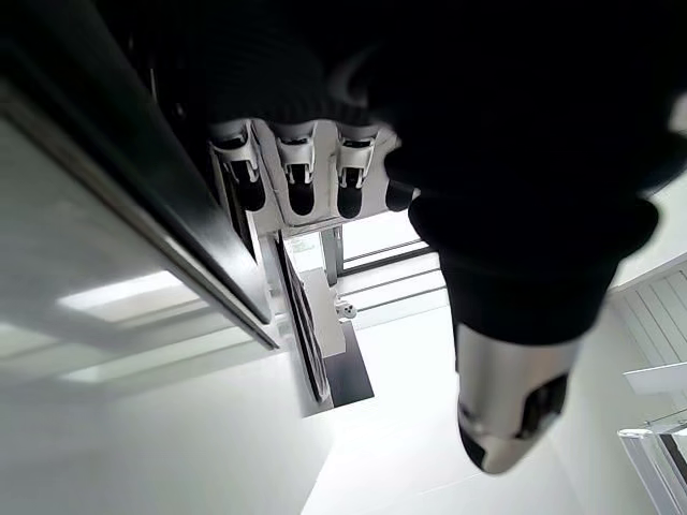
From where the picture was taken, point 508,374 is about 2.7 inches away.
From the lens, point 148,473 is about 2.9 inches away.
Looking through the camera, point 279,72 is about 2.6 inches away.
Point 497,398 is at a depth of 2.8 inches.
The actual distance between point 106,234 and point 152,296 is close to 0.9 inches.
